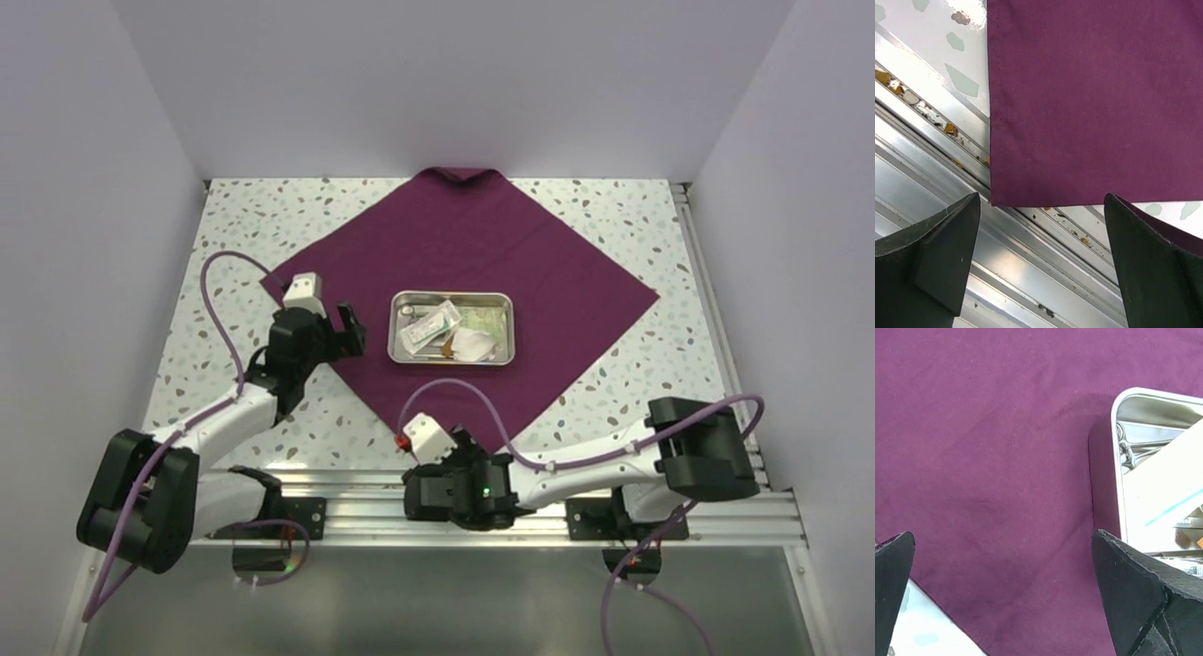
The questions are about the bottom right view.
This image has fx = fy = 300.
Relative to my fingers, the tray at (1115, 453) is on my right.
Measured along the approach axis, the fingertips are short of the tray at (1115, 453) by 72 millimeters.
